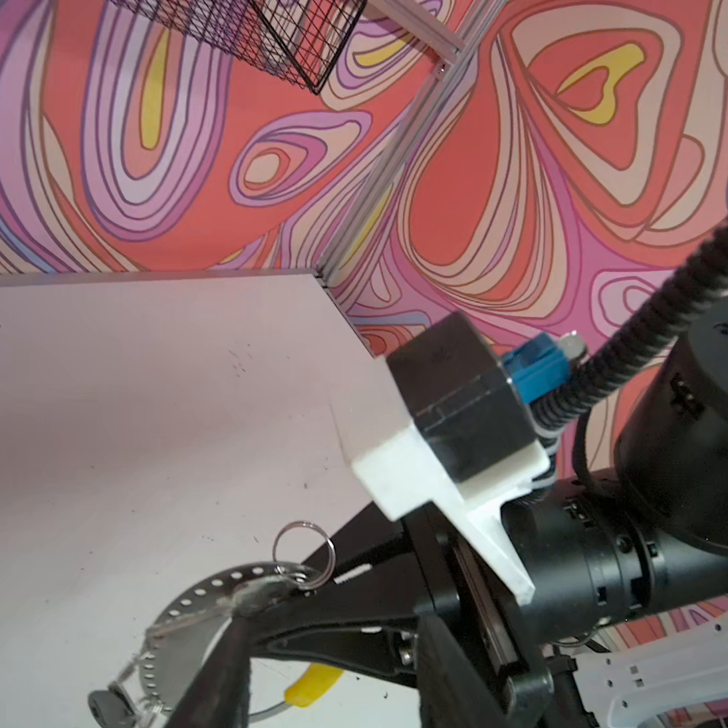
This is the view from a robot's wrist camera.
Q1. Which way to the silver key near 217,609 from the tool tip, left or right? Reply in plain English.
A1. From the hand's current position, the silver key near 217,609 is to the left.

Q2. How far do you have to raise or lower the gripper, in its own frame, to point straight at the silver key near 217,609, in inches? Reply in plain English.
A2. In the gripper's frame, the vertical correction needed to align with the silver key near 217,609 is 2.3 in down.

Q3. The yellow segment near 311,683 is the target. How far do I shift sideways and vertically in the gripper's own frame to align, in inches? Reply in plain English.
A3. To center the yellow segment near 311,683 on the tool axis, the gripper moves 0.4 in left and 5.0 in down.

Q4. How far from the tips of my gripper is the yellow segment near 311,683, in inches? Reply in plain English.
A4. The gap from the gripper tips to the yellow segment near 311,683 is around 5.8 in.

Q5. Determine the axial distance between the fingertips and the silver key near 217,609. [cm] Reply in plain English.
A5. For the fingertips to be even with the silver key near 217,609, the arm must advance 5.7 cm.

